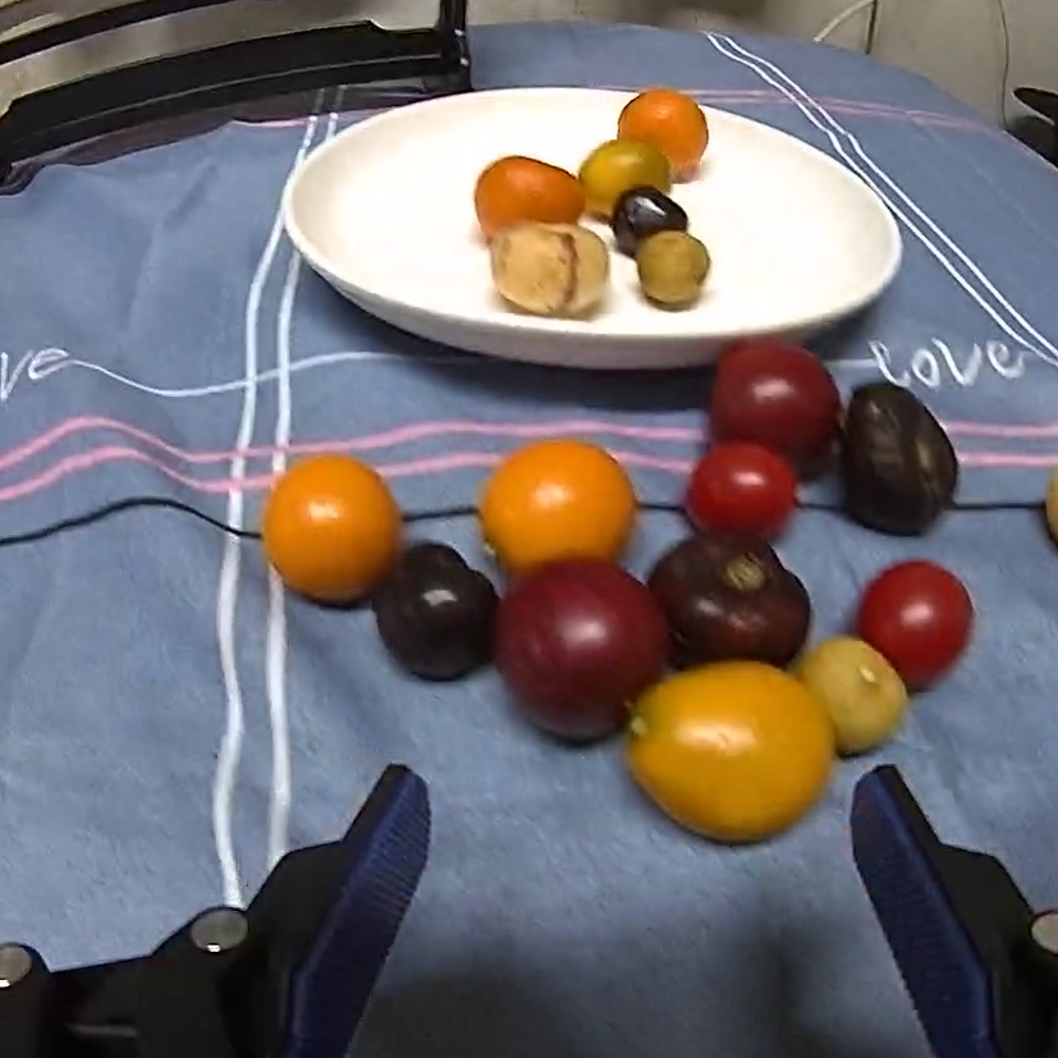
How far off is the white plate located at (378, 207) from whoever took this picture, in centimetres? Somewhere near 30.5 centimeters.
Width of the small yellow fruit located at (733, 745) please. Use centimetres. Around 4.2 centimeters, I'd say.
Which of these two is further from the camera: the red tomato located at (917, 607), the small yellow fruit located at (733, 745)? The red tomato, it's more distant.
Please estimate how far the white plate located at (378, 207) lies from the red tomato located at (917, 607). Use centimetres. The distance is about 27.5 centimeters.
